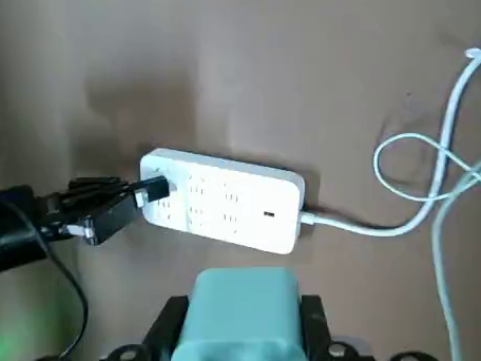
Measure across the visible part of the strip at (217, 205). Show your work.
True size ≈ 9.1 cm
Opposite edges: (212, 237), (226, 159)
Size in pixels = sqrt((226 - 212)^2 + (237 - 159)^2) = 79 px
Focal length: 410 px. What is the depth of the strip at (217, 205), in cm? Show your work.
Distance = focal length * true size / size in pixels = 410 * 9.1 / 79 = 47.2 cm
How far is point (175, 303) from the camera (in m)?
0.142
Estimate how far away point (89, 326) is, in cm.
61.6
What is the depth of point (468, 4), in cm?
34.0
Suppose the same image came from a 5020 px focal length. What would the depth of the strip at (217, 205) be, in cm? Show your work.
Distance = focal length * true size / size in pixels = 5020 * 9.1 / 79 = 578.3 cm
